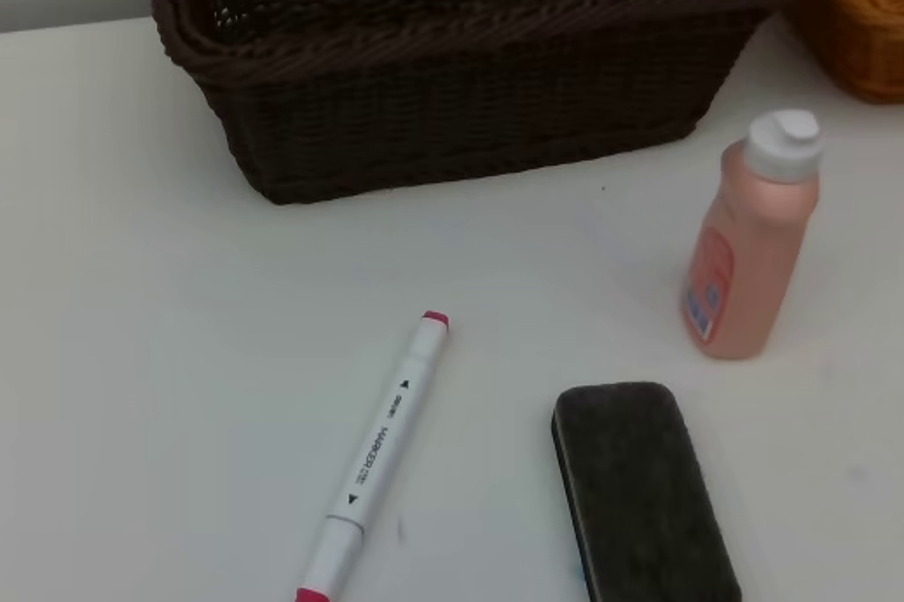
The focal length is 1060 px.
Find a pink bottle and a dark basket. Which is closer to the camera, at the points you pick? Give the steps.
Pink bottle: pixel (747, 243), depth ≈ 43.1 cm
Dark basket: pixel (456, 70), depth ≈ 49.2 cm
Compare the depths: 43.1 < 49.2
Closer: pink bottle
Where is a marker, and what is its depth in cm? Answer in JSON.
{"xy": [370, 463], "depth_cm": 45.1}
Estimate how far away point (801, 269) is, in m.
0.52
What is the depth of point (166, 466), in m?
0.46
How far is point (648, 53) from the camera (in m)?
0.51
